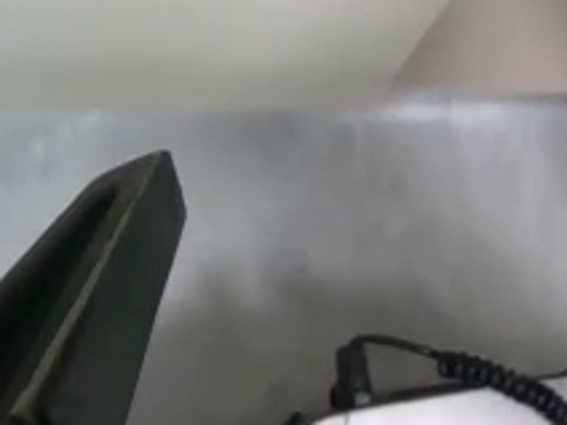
Is point <217, 244> less than 38 cm away from where the picture was taken? Reply YES or NO.

NO.

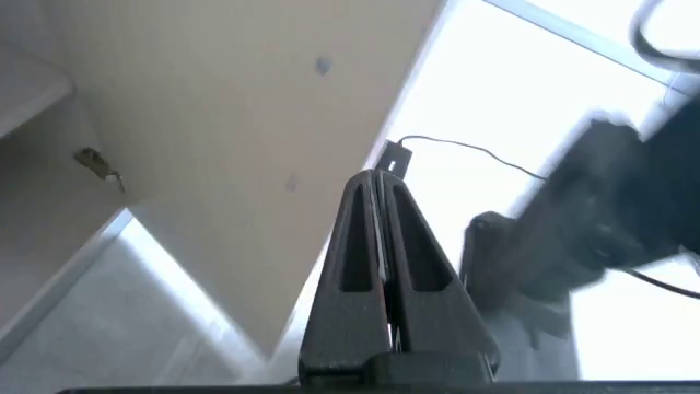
Is point <26, 207> less than 36 cm away from where the picture was taken? Reply YES or NO.

NO.

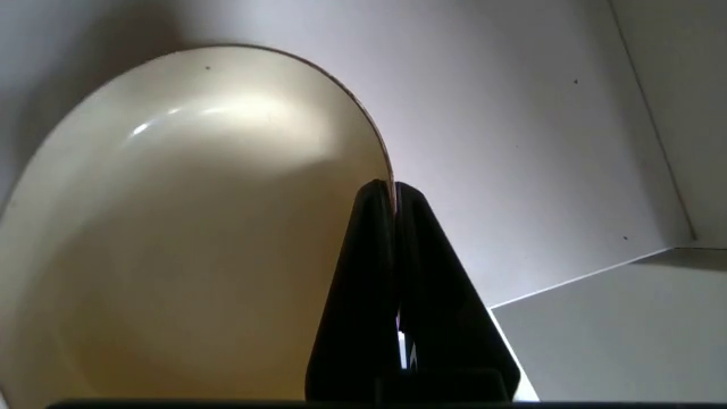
Is point <707, 168> less than 8.3 cm away from where the picture was taken? Reply YES or NO.

NO.

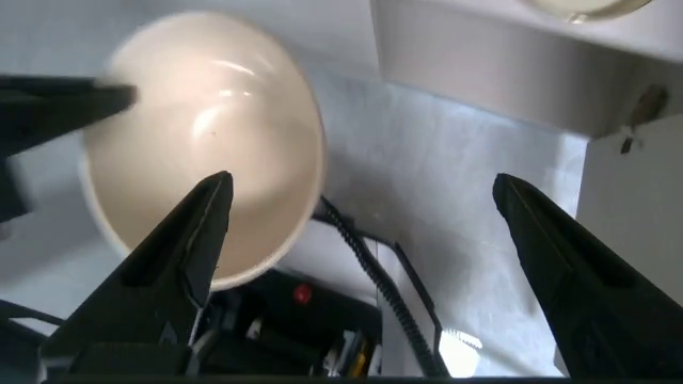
Is point <360, 197> less than 40 cm away from where the picture was taken? Reply YES or NO.

NO.

